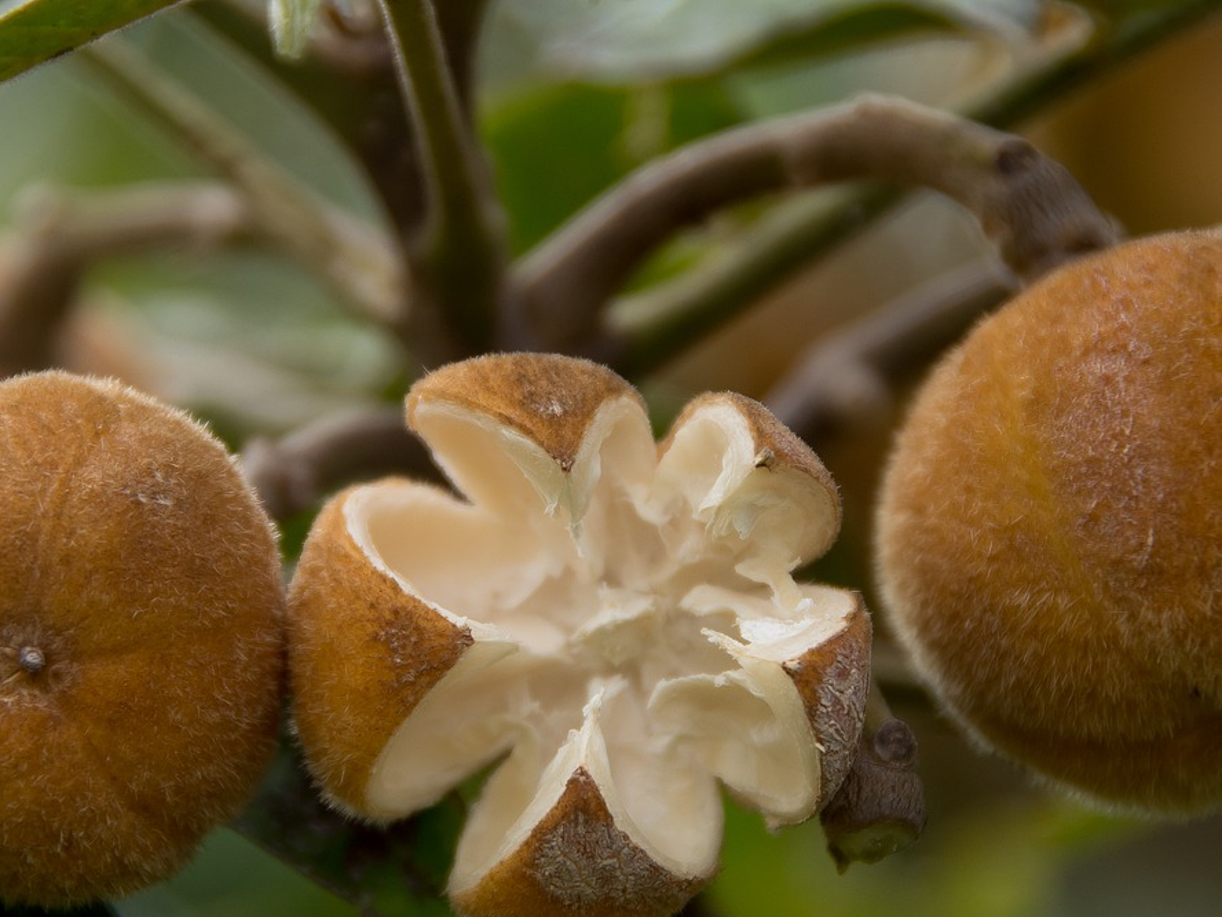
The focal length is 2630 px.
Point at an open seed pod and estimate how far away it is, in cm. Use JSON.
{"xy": [578, 640], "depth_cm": 18.4}
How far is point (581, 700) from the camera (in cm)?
18.6
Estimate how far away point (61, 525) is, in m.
0.173
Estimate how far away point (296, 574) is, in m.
0.182
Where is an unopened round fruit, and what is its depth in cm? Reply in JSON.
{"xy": [51, 642], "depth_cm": 17.1}
